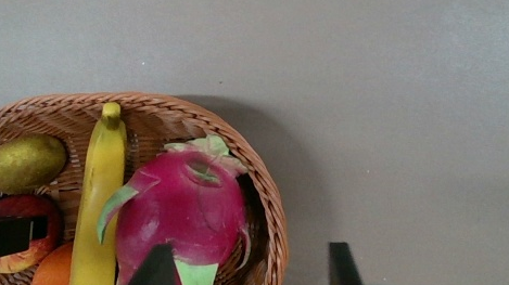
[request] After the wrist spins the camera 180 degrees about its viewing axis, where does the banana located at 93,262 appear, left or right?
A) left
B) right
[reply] B)
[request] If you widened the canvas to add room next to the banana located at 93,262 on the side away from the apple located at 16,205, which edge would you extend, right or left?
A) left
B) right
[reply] B)
